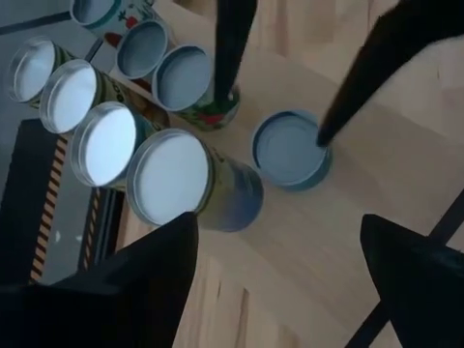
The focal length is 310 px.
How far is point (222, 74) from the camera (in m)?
0.144
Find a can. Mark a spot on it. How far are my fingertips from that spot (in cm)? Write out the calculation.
Where the fingertips would meet: pixel (287, 231), depth ≈ 11.0 cm
Can: pixel (292, 149), depth ≈ 25.7 cm
Ahead = object depth - fingertip depth = 25.7 - 11.0 = 14.7 cm
Right of the fingertips ≈ 1.8 cm
Down from the fingertips ≈ -4.2 cm
Total distance = √(ahead² + right² + down²) = √(14.7² + 1.8² + (-4.2)²) = 15.4 cm
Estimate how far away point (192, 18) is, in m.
0.360
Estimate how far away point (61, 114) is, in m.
0.270
